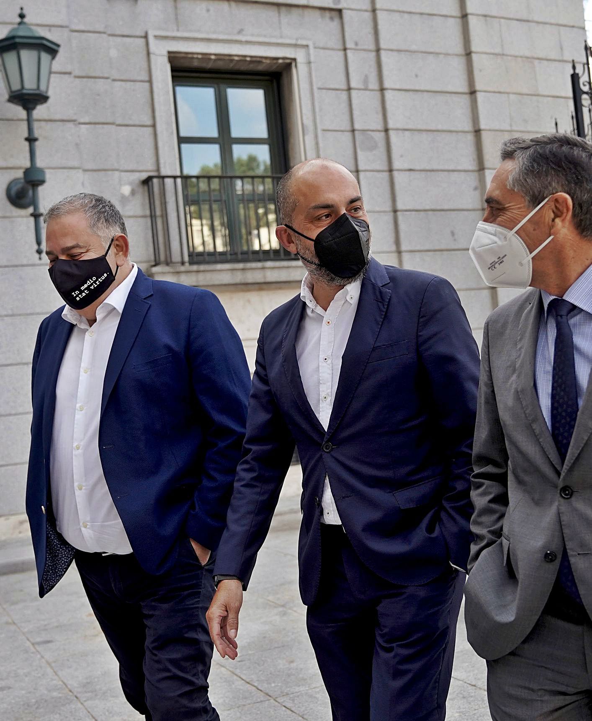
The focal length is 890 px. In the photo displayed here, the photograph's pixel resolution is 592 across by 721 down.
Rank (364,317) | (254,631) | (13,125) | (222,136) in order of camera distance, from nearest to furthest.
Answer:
(364,317) < (254,631) < (13,125) < (222,136)

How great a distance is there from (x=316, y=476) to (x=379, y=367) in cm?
39

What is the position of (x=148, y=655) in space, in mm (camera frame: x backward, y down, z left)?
(-3145, 1040, 522)

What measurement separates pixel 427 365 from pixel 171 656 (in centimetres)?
136

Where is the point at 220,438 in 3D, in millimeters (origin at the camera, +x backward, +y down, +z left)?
(-3260, 284, 276)

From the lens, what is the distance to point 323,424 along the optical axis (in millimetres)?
2775

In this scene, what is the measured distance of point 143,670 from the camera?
10.6 ft

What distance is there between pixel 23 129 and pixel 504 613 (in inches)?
312

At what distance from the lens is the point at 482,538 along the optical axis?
7.72 ft

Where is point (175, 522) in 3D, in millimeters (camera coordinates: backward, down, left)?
(-3180, 577, 430)

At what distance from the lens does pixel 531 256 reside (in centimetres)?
228

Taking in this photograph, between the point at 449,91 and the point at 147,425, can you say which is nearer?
the point at 147,425

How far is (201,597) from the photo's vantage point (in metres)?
3.21

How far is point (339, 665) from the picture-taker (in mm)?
2809

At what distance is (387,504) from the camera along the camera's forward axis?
2.64 metres

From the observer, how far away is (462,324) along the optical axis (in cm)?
274

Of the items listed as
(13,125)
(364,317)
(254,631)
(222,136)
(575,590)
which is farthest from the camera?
(222,136)

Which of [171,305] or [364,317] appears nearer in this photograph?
[364,317]

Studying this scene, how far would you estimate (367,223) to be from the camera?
294 cm

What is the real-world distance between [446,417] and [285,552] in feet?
17.2

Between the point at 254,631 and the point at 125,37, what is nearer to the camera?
the point at 254,631

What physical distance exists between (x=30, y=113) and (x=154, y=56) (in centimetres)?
176

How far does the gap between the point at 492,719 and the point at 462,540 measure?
0.50 metres
